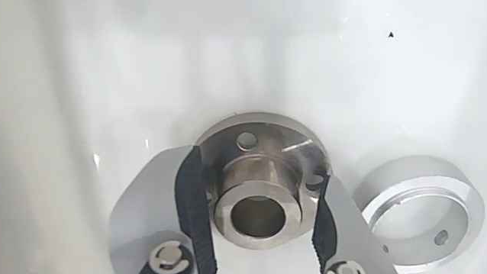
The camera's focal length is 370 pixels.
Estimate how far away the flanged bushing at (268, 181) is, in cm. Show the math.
Physical size ≈ 4.6 cm
Opposite edges: (255, 113), (280, 244)
Apparent size = sqrt((280 - 255)^2 + (244 - 113)^2) = 133 px
Depth = focal length * physical size / apparent size = 370 * 4.6 / 133 = 12.8 cm
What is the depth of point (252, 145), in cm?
12.3
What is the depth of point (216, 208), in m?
0.120
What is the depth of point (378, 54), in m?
0.115
